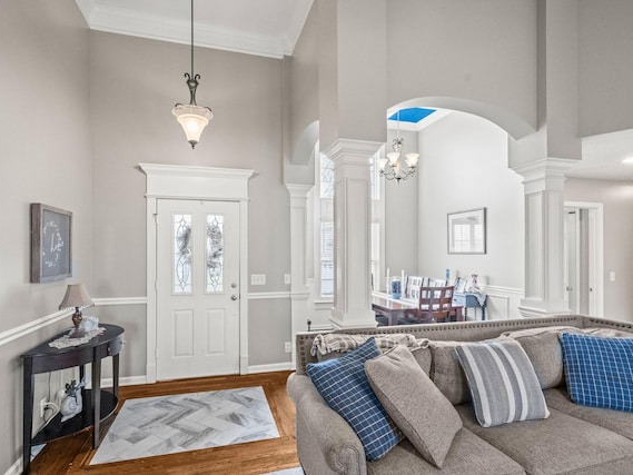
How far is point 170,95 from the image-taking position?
3.83 meters

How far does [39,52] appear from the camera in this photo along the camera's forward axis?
254 cm

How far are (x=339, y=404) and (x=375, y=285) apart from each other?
507cm

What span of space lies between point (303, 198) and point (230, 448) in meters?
2.65

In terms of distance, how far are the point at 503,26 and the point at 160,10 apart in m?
3.18

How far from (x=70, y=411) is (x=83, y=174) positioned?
208 centimetres

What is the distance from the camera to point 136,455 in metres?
2.42

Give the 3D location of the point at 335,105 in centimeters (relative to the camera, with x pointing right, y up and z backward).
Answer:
(13, 93, -257)

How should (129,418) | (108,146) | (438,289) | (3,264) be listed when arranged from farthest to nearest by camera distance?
(438,289), (108,146), (129,418), (3,264)

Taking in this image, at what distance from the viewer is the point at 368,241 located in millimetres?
2629

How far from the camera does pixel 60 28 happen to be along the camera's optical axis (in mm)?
2887

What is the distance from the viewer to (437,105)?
308 cm

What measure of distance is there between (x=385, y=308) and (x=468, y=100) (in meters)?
2.73

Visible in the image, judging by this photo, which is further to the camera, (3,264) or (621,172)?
(621,172)

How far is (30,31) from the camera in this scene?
2.41 m

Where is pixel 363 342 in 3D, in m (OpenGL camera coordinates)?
(0.28, -0.63, -2.20)

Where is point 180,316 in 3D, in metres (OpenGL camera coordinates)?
(-1.45, -0.84, -3.83)

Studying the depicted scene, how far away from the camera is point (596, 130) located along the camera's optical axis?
3152 millimetres

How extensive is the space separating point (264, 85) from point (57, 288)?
291cm

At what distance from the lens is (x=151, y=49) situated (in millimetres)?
3769

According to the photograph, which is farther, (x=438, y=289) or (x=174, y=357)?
(x=438, y=289)

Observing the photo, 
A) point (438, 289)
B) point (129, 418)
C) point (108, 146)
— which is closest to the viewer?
point (129, 418)

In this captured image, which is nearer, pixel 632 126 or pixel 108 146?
pixel 632 126
